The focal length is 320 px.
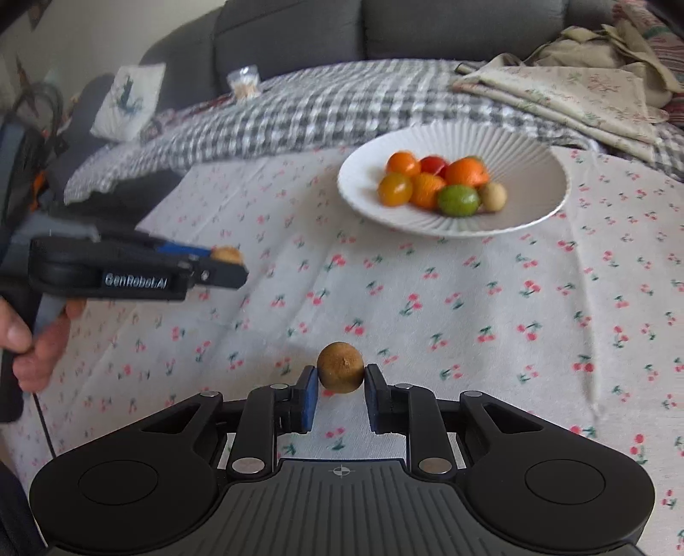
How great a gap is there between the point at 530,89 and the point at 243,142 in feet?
1.497

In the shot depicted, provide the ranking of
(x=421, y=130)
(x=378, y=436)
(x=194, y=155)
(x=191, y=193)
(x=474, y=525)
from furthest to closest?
(x=194, y=155)
(x=191, y=193)
(x=421, y=130)
(x=378, y=436)
(x=474, y=525)

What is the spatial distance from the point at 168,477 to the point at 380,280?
0.210 metres

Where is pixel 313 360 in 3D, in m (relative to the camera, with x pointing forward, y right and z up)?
(0.207, -0.020, -0.043)

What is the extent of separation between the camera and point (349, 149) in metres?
0.411

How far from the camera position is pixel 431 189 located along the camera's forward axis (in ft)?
0.835

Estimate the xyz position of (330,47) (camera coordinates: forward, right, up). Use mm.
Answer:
(745, -39, 743)

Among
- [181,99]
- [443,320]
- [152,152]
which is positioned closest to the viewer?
[443,320]

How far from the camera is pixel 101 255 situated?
109 mm

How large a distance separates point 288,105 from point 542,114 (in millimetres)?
393

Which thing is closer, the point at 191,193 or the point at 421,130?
the point at 421,130

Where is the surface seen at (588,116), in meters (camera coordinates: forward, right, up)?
(0.288, 0.334, 0.245)

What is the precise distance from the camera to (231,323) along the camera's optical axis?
0.808 feet

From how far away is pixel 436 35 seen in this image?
60.1 centimetres

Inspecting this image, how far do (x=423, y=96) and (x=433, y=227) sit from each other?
28.0 centimetres

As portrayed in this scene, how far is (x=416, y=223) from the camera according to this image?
24.5 centimetres

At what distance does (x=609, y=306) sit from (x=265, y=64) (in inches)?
44.15

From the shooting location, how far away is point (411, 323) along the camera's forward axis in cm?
20.9

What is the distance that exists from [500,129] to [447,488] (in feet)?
1.203

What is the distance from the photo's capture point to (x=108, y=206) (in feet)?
2.589

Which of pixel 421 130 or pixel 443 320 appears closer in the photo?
pixel 443 320

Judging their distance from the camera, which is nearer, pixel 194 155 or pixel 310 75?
pixel 194 155

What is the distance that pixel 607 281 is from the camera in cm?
18.5
